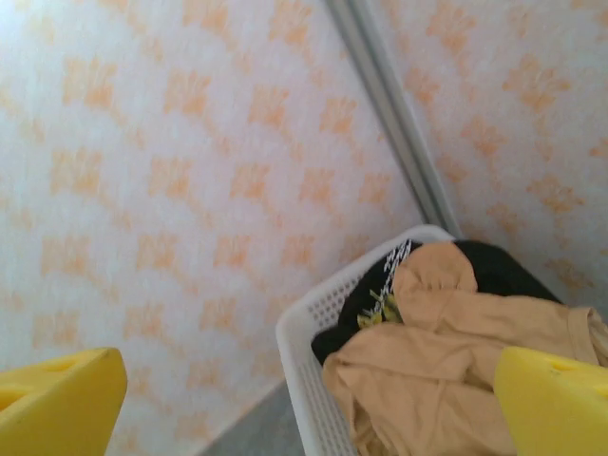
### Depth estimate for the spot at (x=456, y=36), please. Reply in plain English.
Along the camera's viewing axis, the spot at (x=456, y=36) is 34.5 centimetres out.

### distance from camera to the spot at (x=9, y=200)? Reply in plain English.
The camera is separated from the spot at (x=9, y=200) by 36.5 centimetres.

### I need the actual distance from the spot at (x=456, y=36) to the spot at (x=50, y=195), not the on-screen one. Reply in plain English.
A straight line from the spot at (x=456, y=36) to the spot at (x=50, y=195) would be 43.0 centimetres long.

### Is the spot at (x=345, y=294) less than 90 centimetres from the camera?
Yes.

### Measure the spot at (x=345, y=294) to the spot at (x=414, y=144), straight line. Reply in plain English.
Between the spot at (x=345, y=294) and the spot at (x=414, y=144), the distance is 23.0 centimetres.

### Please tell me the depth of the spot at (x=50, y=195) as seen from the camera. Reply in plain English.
The spot at (x=50, y=195) has a depth from the camera of 37.8 centimetres.

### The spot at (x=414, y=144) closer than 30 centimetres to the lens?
No.

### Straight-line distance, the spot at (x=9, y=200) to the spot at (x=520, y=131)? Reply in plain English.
The 3D distance between the spot at (x=9, y=200) and the spot at (x=520, y=131) comes to 50.6 centimetres.

